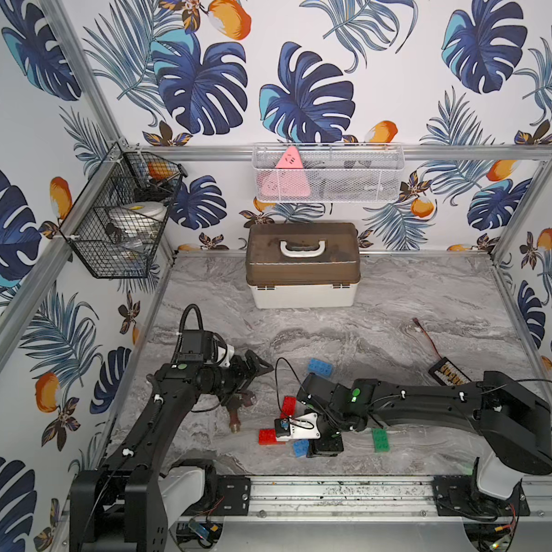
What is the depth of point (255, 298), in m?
1.033
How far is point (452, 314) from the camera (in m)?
1.080
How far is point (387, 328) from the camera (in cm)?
104.5
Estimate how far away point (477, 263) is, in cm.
121.6
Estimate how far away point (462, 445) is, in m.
0.837
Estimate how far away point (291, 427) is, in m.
0.690
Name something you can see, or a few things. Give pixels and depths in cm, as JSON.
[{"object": "brown lidded storage box", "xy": [321, 269], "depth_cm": 95.8}]
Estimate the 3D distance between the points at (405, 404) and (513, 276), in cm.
88.9
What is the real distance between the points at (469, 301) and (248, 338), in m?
0.714
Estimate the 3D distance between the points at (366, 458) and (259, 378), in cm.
34.1
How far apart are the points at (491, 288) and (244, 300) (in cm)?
82.0
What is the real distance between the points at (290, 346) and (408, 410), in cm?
52.1
